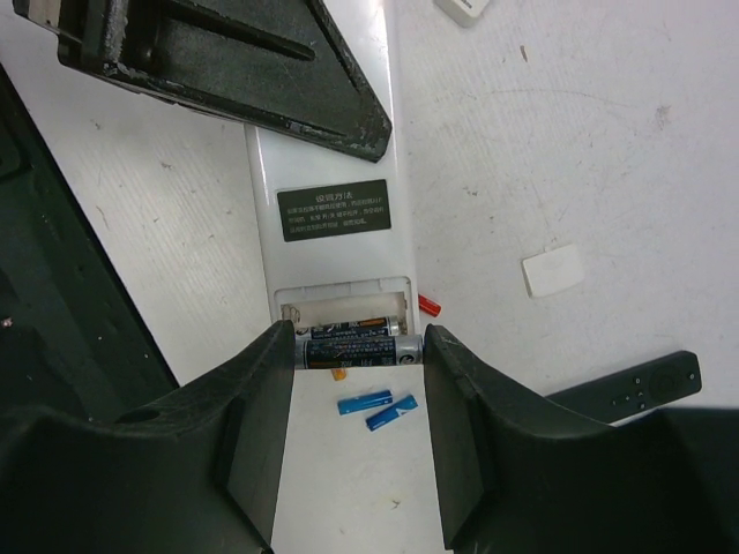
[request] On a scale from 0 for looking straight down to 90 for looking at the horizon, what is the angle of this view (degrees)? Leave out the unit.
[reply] 11
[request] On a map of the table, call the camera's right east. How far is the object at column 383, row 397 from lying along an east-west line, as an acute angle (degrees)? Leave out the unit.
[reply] 9
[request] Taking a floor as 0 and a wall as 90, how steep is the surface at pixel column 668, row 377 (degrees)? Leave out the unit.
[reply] 2
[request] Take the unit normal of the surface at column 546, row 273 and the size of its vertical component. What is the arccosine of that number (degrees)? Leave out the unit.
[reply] 4
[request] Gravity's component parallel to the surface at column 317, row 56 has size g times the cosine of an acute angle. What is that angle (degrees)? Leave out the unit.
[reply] 80
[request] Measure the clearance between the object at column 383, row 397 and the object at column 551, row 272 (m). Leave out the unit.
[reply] 0.137
